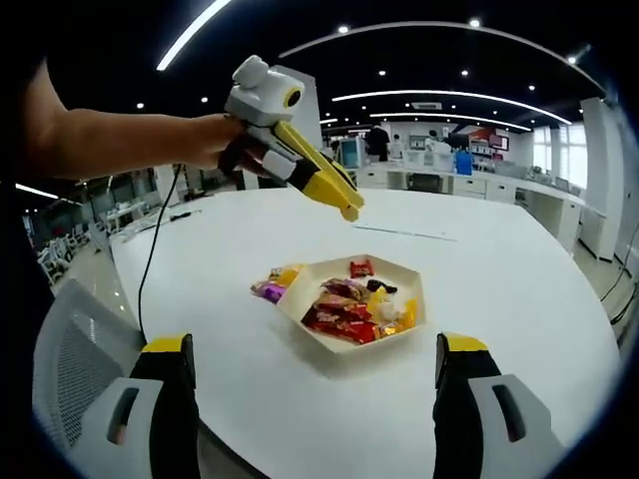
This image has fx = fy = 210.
Which lies at the greater depth: point (x=282, y=196) or point (x=325, y=304)? -> point (x=282, y=196)
Work out how far point (x=168, y=249) is from the camera's viewpoint. (Unit: cm) Just the number. -> 61.8
Nearer to camera: point (x=402, y=88), or point (x=379, y=195)? -> point (x=379, y=195)
How far into the scene is point (x=230, y=283), counting from the camera? (Unit: cm) Just the number. -> 39.8
What distance separates point (x=287, y=219) from the camera? (Unit: cm) Just the number. -> 77.4
How far is point (x=168, y=249) from point (x=230, y=283)? (Unit: cm) Just the number. -> 41.8
